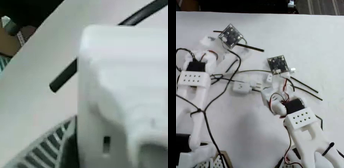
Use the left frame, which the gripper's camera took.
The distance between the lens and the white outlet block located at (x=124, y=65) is ninety-seven millimetres.
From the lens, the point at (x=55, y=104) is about three hundred thirty-nine millimetres away.
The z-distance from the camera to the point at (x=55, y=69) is three hundred fifty-two millimetres.
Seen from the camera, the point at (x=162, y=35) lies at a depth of one hundred eight millimetres.
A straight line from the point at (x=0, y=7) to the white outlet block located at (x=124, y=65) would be five hundred thirty-seven millimetres long.
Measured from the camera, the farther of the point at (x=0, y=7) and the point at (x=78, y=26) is the point at (x=0, y=7).
